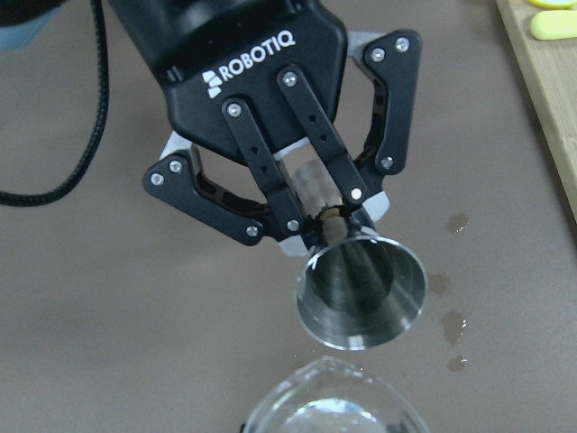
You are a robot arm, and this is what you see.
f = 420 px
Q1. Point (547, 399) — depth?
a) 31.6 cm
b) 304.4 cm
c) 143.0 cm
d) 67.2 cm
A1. a

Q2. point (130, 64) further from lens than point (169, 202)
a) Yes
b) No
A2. a

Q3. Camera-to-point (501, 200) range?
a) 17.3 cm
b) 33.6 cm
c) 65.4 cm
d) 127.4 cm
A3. b

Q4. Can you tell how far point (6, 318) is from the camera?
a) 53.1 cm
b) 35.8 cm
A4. b

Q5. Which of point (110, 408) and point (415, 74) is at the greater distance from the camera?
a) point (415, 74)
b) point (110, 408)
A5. b

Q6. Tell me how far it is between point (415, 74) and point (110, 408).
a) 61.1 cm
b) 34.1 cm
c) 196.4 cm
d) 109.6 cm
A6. b

